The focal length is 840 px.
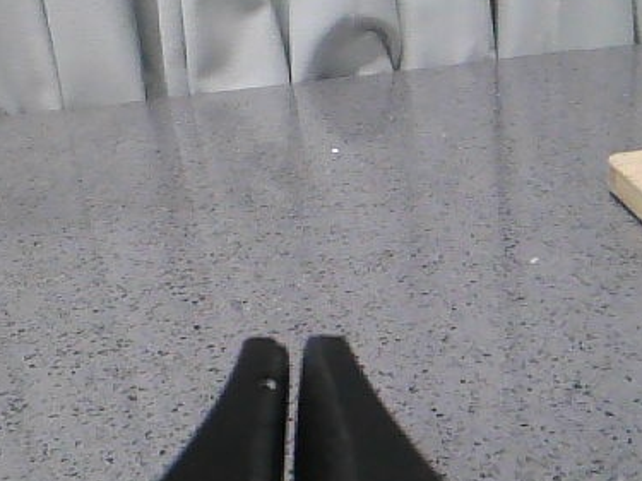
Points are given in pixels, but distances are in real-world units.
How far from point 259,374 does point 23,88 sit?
681 millimetres

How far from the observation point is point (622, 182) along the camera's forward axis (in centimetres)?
40.9

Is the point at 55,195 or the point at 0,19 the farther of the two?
the point at 0,19

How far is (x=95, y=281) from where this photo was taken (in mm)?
401

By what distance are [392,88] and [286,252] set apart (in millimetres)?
297

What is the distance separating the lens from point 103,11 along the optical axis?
68.8 centimetres

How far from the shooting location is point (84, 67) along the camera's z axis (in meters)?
0.706

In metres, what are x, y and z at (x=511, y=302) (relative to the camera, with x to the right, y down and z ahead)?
(0.075, 0.024, 0.343)

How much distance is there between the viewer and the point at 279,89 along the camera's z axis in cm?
69.8

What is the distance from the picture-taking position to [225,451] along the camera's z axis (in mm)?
85

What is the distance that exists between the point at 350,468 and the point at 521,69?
2.076ft

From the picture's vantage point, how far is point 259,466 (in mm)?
83

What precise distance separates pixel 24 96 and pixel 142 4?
13.1cm

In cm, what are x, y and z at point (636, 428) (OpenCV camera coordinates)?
(9.5, 5.6, 26.7)

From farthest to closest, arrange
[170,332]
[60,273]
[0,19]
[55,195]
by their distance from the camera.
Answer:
1. [0,19]
2. [55,195]
3. [60,273]
4. [170,332]

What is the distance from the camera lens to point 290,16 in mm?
708

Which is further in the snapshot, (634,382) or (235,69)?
(235,69)

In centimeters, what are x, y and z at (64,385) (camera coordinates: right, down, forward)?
(-9.6, 5.4, 32.1)

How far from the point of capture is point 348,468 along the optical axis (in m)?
0.083

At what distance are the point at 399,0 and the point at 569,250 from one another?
0.401 m

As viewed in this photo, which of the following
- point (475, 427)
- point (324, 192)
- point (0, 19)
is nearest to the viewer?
point (475, 427)

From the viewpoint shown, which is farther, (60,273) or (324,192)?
(324,192)

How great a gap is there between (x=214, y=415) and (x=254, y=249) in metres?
0.323
